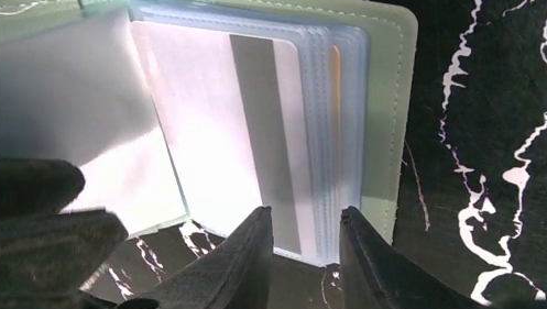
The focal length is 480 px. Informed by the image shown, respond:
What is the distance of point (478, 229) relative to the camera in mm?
153

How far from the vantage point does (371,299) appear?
0.08 m

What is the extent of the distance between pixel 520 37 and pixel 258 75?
0.07 metres

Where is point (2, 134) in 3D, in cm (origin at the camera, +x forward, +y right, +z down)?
(15.5, -8.4, -0.6)

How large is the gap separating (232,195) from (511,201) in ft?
0.31

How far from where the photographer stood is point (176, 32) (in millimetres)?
145

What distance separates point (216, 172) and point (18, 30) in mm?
75

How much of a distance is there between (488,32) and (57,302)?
0.363 feet

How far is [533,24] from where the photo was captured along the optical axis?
4.20 inches

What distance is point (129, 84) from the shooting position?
0.537ft

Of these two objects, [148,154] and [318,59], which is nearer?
[318,59]

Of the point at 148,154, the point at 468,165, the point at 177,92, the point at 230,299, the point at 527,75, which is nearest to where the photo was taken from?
the point at 230,299

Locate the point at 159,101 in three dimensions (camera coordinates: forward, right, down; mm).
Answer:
(169, -39, -18)

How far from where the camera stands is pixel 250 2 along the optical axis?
0.443ft

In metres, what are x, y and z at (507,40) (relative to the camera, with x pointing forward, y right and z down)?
(0.111, 0.057, -0.028)

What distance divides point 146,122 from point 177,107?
0.054 feet

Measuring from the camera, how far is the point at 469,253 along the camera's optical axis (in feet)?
0.53

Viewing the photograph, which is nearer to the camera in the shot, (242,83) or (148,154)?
(242,83)

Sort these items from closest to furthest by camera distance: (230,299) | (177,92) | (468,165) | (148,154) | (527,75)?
(230,299), (527,75), (468,165), (177,92), (148,154)

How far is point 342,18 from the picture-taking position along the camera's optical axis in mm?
125

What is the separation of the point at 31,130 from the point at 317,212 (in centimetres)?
9.7

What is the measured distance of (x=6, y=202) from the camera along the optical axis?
146 mm

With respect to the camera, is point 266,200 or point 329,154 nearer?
point 329,154
